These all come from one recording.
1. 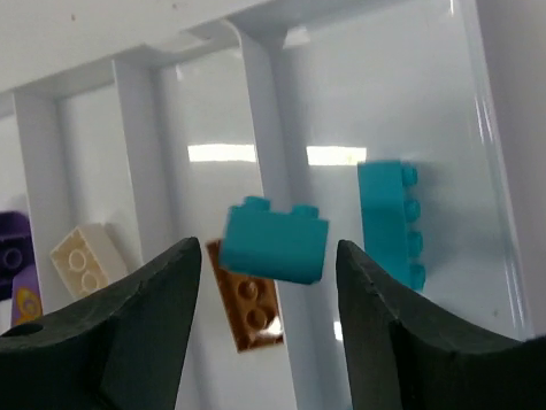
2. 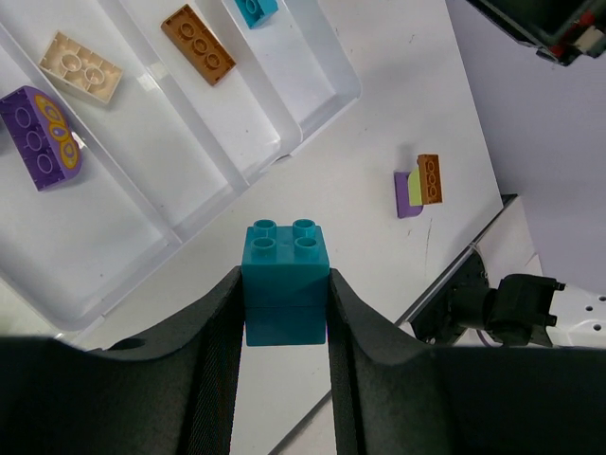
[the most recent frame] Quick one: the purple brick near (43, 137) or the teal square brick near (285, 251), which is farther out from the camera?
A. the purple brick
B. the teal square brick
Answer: A
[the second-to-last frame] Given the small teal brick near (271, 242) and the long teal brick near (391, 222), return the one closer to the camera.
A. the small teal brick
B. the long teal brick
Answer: A
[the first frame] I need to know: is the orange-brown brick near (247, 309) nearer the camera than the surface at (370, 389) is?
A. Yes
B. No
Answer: B
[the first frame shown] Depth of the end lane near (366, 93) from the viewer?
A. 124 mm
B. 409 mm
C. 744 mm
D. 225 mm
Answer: D
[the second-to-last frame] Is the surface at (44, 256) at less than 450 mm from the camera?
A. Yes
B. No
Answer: A
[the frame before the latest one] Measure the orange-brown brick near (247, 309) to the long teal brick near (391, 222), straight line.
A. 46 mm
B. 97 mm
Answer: B
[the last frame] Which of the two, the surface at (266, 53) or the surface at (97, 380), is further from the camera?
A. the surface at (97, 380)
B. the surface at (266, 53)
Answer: B
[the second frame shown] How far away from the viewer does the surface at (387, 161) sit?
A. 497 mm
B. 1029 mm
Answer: A
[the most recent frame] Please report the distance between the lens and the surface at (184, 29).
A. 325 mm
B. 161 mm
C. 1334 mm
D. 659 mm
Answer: A
